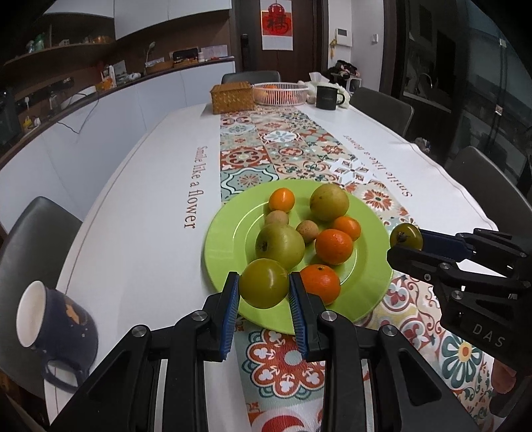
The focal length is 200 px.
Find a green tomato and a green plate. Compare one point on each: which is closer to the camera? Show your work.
Green tomato: at (263, 284), depth ≈ 10.5 cm
Green plate: at (364, 275), depth ≈ 19.2 cm
Depths: 10.5 < 19.2
Closer: green tomato
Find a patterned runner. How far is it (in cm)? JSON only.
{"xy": [266, 143], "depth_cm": 44.4}
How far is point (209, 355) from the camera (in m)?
0.064
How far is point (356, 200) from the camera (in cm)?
26.2
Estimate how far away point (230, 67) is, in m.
1.306
